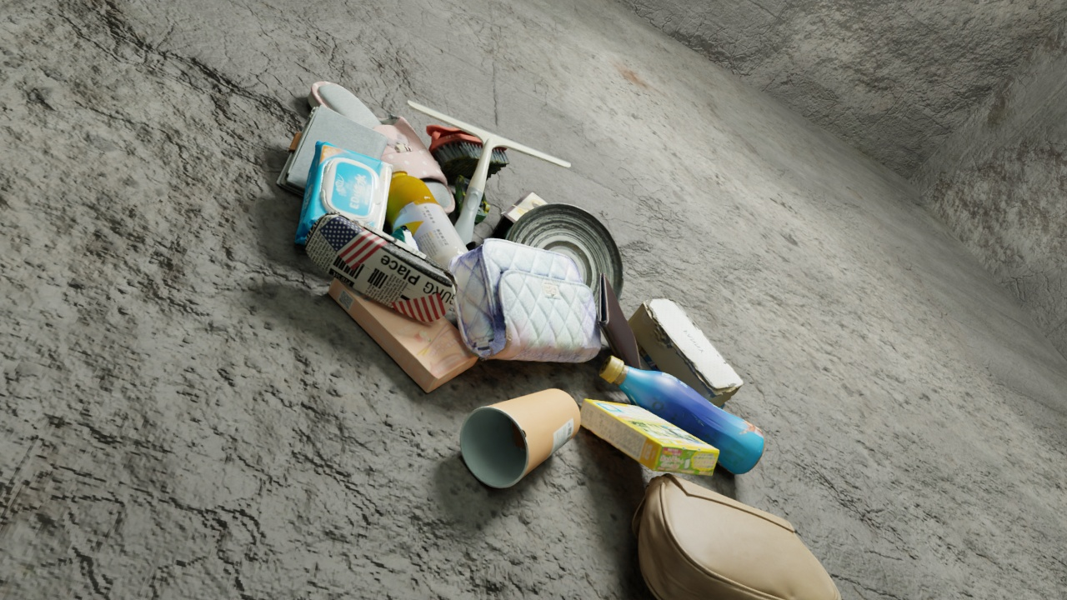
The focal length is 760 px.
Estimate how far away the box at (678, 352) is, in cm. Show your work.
Endpoints: (639, 305), (724, 404)
Real size ≈ 17.9 cm
Apparent size = √((724 − 639)² + (404 − 305)²) = 130 px
Depth = focal length × real size ÷ apparent size = 760 × 17.9 ÷ 130 = 104.6 cm
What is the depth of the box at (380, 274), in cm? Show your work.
Endpoints: (309, 230), (451, 306)
Real size ≈ 16.7 cm
Apparent size = √((451 − 309)² + (306 − 230)²) = 161 px
Depth = focal length × real size ÷ apparent size = 760 × 16.7 ÷ 161 = 78.8 cm
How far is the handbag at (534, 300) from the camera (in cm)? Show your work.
Endpoints: (454, 304), (596, 304)
Real size ≈ 16.2 cm
Apparent size = 596 − 454 = 142 px
Depth = focal length × real size ÷ apparent size = 760 × 16.2 ÷ 142 = 86.7 cm
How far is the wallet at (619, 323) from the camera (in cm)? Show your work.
Endpoints: (601, 274), (644, 369)
Real size ≈ 13.2 cm
Apparent size = √((644 − 601)² + (369 − 274)²) = 104 px
Depth = focal length × real size ÷ apparent size = 760 × 13.2 ÷ 104 = 96.5 cm
